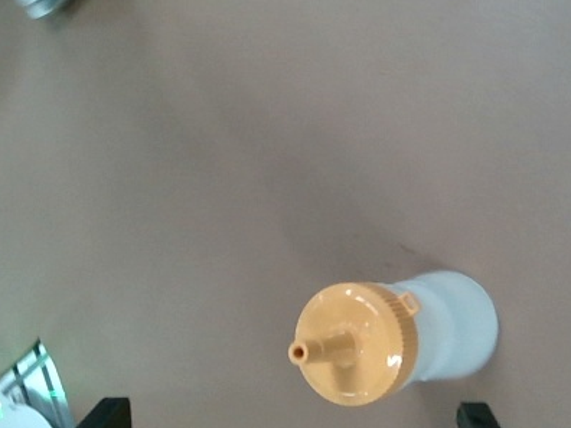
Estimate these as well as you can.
[request] How far from the camera would you say the spot at <417, 309> is?
[reply] around 24.4 cm
[request] How far back from the lens is the spot at <234, 336>?
[reply] around 46.7 cm
[request] Length of the straight line joining the spot at <234, 336> and the spot at <253, 326>?
[reply] around 2.1 cm
[request] What is the depth value of the spot at <114, 111>?
[reply] around 57.5 cm
[request] How far does the camera sit from the spot at <352, 126>?
[reply] around 42.9 cm
[request] Compute the depth difference, the spot at <253, 326> minus the spot at <499, 352>.
[reply] around 10.5 cm
